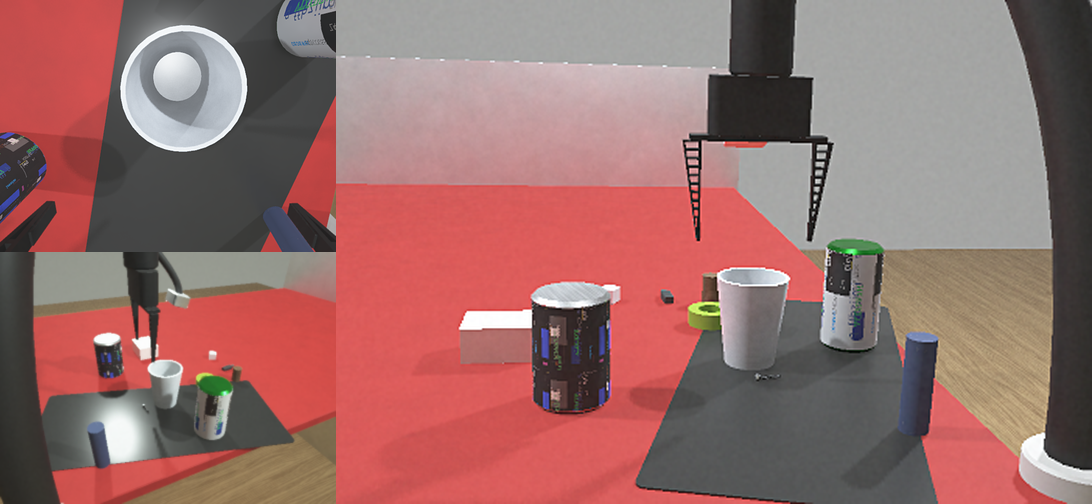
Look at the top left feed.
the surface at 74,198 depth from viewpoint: 0.280 m
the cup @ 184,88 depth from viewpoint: 0.230 m
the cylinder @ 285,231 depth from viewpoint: 0.245 m
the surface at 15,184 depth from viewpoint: 0.206 m
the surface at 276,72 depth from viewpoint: 0.229 m
